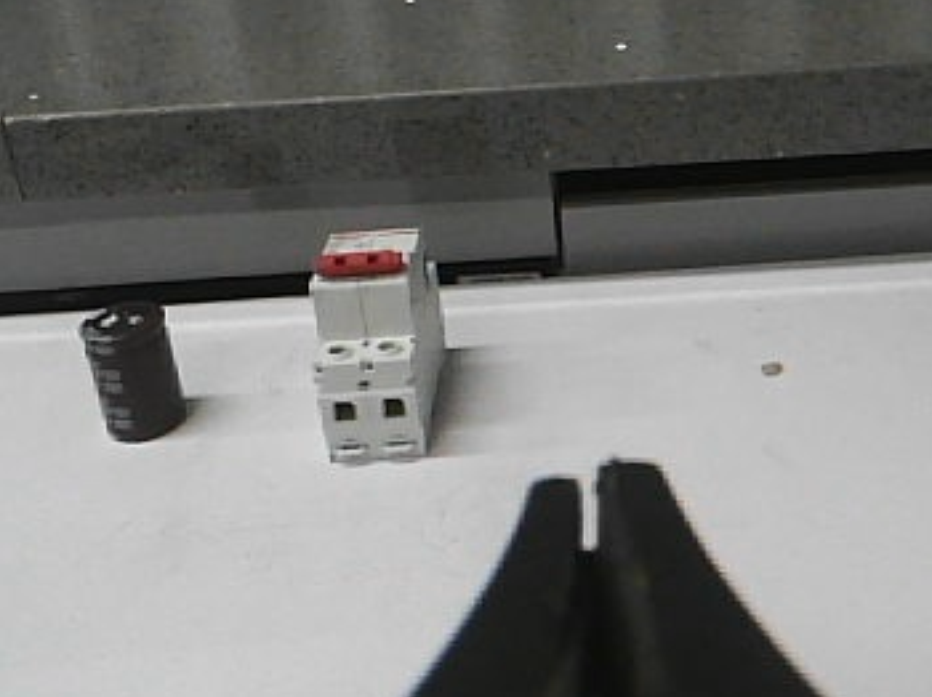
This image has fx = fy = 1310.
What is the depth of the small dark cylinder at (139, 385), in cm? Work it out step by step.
Actual size ≈ 5.2 cm
Edge pixels: (117, 307), (154, 438)
Apparent size = √((154 - 117)² + (438 - 307)²) = 136 px
Depth = focal length × actual size / apparent size = 1310 × 5.2 / 136 = 50.1 cm
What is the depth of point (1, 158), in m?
0.56
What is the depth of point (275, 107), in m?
0.55
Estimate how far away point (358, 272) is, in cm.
46.2
